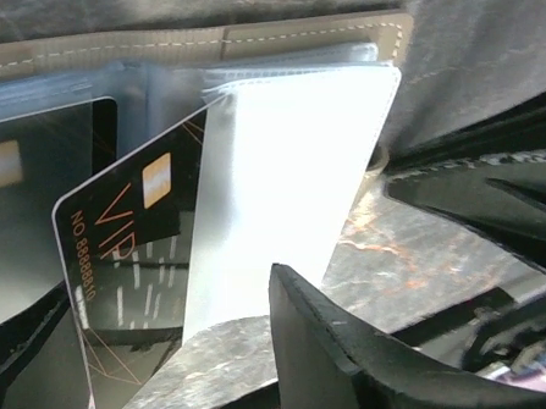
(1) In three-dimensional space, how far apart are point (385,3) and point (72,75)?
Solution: 8.5 cm
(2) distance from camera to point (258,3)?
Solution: 12.8 cm
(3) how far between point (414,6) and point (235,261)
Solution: 8.8 cm
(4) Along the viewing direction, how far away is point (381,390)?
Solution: 6.9 cm
